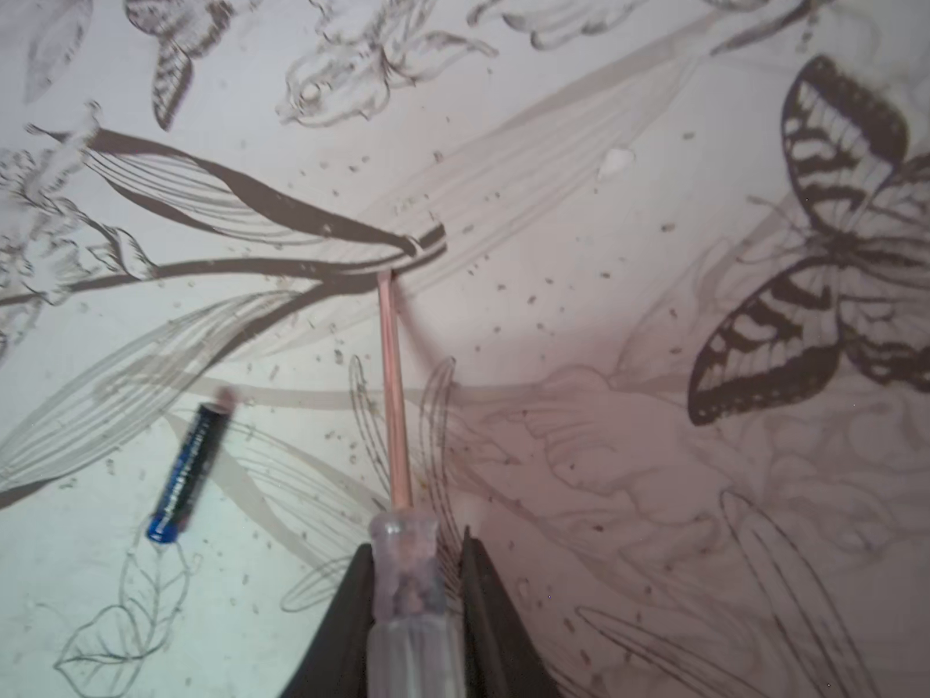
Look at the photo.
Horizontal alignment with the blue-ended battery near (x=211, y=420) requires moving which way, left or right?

left

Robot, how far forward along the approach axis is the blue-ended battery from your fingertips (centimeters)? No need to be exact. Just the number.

4

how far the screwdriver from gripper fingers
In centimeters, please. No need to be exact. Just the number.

2

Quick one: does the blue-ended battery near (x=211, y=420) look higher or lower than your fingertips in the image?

higher

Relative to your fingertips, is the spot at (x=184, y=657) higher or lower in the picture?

lower

